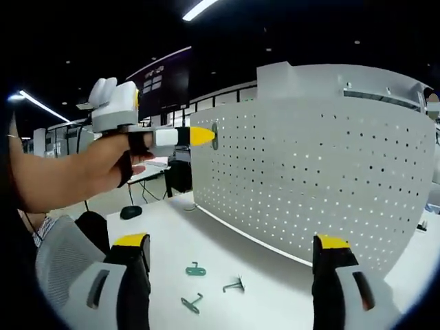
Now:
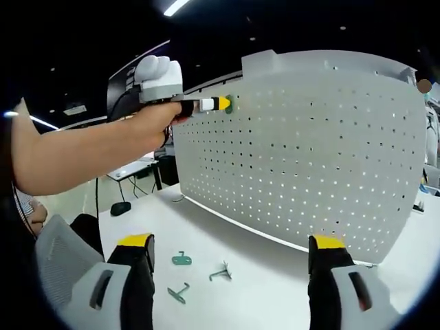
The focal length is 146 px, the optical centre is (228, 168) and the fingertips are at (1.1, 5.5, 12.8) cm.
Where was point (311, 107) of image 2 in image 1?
[319, 133]
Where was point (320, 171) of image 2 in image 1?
[324, 192]
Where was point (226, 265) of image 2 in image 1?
[240, 278]
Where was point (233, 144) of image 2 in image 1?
[246, 160]
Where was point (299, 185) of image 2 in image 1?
[304, 204]
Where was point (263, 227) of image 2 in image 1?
[269, 240]
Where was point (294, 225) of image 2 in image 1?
[297, 239]
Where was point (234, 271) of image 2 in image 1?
[246, 284]
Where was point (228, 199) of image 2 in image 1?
[237, 210]
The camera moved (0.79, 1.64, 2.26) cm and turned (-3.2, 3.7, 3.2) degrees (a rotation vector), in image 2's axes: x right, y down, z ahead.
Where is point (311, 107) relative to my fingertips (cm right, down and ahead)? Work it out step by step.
In image 1: (319, 133)
Lens distortion: too large to triangulate
Estimated depth ≈ 19.9 cm
Right of the camera ≈ 13.7 cm
Down from the camera ≈ -10.1 cm
Offset = (right, down, depth) - fingertips = (13.7, -10.1, 19.9) - (1.1, 5.5, 12.8) = (12.6, -15.6, 7.1) cm
Between the fingers? no
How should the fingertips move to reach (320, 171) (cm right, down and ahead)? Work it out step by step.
In image 1: (324, 192)
Lens distortion: too large to triangulate
Estimated depth ≈ 21.8 cm
Right of the camera ≈ 15.8 cm
Down from the camera ≈ 0.5 cm
Offset = (right, down, depth) - fingertips = (15.8, 0.5, 21.8) - (1.1, 5.5, 12.8) = (14.7, -5.0, 9.0) cm
Between the fingers? no
